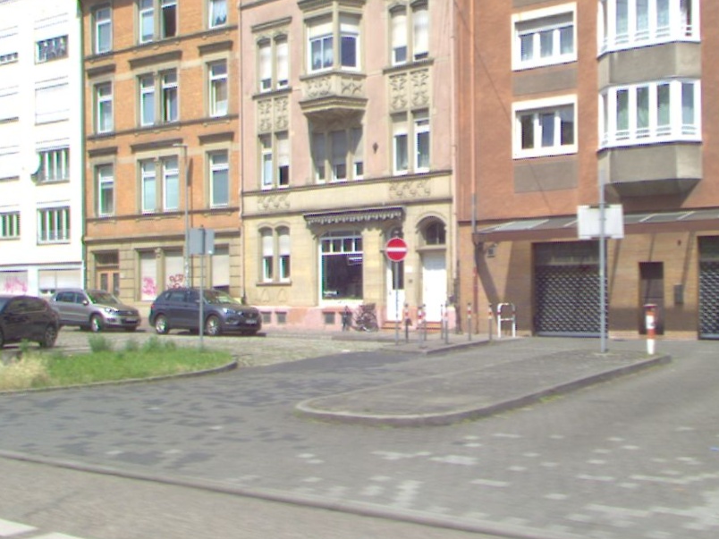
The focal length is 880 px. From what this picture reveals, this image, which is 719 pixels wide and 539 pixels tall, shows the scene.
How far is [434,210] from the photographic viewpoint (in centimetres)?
2930

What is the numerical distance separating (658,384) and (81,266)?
31.7m

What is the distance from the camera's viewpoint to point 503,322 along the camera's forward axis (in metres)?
26.8

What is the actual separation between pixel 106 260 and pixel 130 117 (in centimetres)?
645

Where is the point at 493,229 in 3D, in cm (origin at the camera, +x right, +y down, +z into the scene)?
(427, -123, 2776)

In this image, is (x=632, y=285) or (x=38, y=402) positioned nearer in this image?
(x=38, y=402)

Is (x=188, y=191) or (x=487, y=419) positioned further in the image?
(x=188, y=191)

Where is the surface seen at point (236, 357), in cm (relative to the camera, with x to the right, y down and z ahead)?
(-306, 214, 2221)

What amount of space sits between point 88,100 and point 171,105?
477cm

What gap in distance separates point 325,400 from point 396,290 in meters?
23.9

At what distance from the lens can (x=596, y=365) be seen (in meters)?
16.3

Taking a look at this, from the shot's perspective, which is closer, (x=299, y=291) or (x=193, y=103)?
(x=299, y=291)

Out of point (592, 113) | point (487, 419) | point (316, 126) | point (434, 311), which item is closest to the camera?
point (487, 419)

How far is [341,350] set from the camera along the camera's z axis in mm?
23398

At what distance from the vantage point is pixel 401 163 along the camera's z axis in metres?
31.2

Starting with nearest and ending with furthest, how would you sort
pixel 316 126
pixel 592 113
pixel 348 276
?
pixel 592 113, pixel 316 126, pixel 348 276

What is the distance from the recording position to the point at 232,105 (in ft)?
117

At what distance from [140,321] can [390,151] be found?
1212cm

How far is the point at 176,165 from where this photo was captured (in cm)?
3780

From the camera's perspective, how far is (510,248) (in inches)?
1088

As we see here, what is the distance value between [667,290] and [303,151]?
1461 cm

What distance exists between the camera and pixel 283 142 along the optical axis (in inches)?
1344

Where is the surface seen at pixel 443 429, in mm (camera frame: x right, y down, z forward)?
(984, 1790, 10157)
